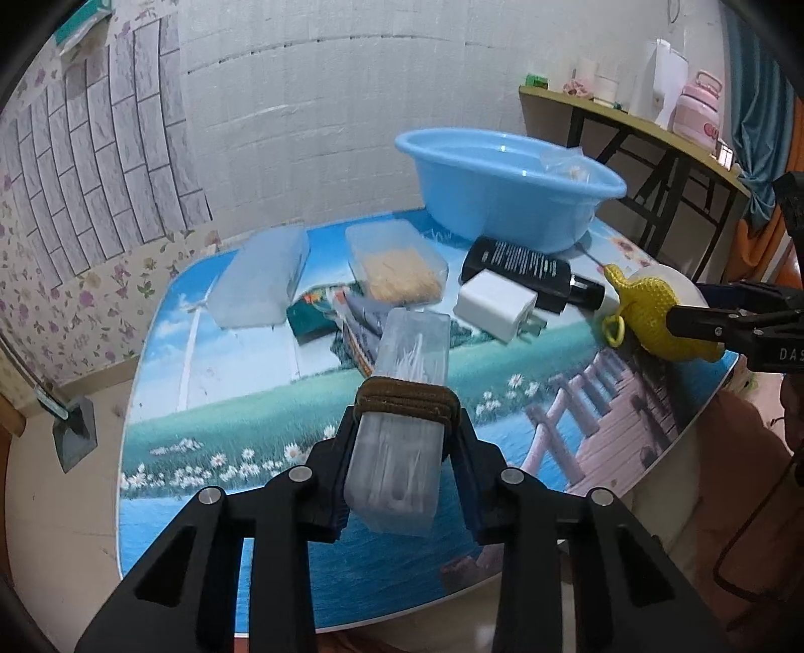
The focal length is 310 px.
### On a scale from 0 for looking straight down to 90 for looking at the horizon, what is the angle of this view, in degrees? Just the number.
46

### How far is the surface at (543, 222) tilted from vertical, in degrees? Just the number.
16

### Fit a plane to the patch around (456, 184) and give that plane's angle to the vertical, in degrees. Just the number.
22

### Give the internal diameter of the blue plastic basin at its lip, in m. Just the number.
0.239

